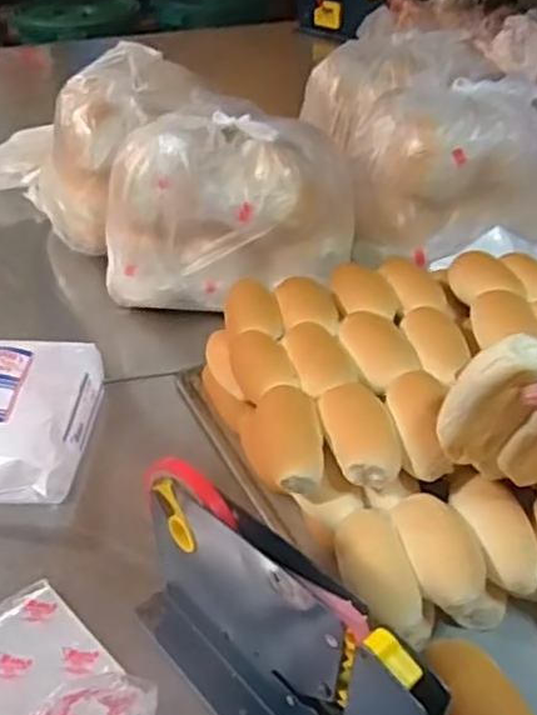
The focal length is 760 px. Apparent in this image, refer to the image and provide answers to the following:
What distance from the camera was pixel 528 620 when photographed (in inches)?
20.21

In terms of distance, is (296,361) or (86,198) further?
(86,198)

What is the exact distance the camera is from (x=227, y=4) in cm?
251.7

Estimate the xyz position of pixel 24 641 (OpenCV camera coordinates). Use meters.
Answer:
(-0.164, 0.191, 0.482)

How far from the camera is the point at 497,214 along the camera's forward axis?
808 millimetres

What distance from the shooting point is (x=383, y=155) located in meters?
0.791

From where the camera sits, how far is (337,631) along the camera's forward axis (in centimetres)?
35.4

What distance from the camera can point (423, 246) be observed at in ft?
2.681

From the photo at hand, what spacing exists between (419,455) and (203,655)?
0.198m

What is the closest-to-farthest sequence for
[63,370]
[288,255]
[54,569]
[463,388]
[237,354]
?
[463,388] → [54,569] → [237,354] → [63,370] → [288,255]

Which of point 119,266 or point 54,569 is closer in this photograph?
point 54,569

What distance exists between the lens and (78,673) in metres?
0.465

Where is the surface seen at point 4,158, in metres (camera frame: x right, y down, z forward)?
(-0.397, -0.297, 1.141)

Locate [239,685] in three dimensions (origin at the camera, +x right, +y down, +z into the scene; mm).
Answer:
(-18, 210, 467)

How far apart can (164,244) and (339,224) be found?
0.173 metres

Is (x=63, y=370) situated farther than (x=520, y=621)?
Yes

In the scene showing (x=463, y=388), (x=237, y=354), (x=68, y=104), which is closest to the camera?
(x=463, y=388)

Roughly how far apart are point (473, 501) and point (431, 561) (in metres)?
0.065

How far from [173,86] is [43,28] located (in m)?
1.769

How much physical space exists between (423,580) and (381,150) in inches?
18.49

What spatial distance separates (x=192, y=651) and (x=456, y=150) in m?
0.537

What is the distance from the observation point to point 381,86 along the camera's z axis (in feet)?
2.957

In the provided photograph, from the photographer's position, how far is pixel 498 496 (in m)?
0.524
